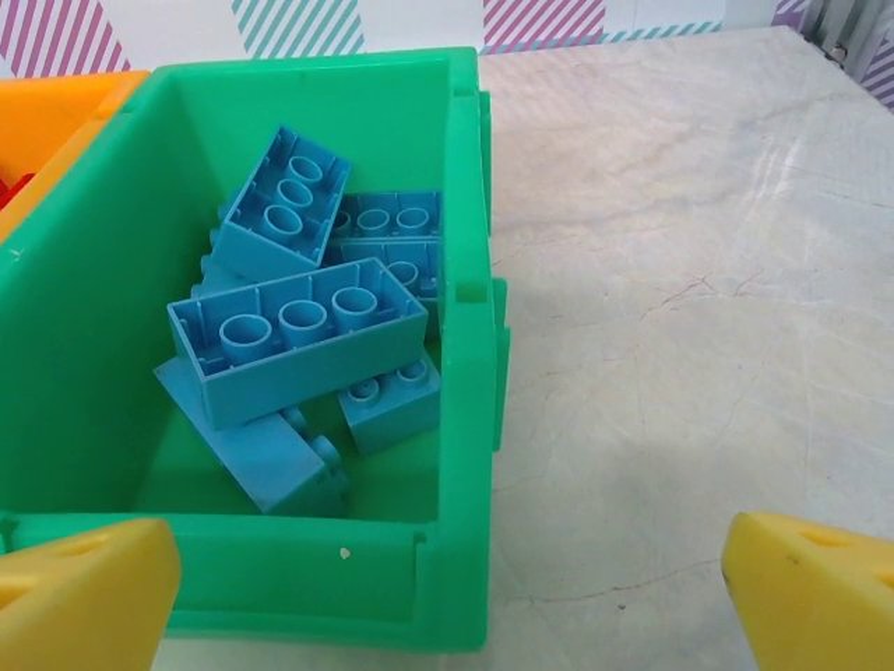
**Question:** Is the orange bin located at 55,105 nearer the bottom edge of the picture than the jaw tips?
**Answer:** no

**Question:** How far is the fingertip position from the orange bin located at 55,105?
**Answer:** 22.2 cm

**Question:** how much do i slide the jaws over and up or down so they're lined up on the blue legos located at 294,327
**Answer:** 4.1 cm to the left and 1.0 cm up

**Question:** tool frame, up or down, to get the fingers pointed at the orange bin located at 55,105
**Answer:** up

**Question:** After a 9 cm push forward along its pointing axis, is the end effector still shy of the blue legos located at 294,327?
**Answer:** no

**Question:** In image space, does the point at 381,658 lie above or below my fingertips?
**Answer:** below

